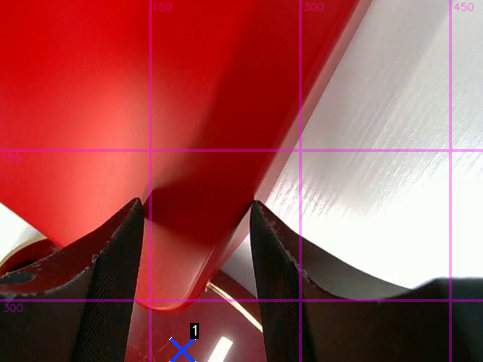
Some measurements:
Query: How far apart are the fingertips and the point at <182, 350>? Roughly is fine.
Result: 6 inches
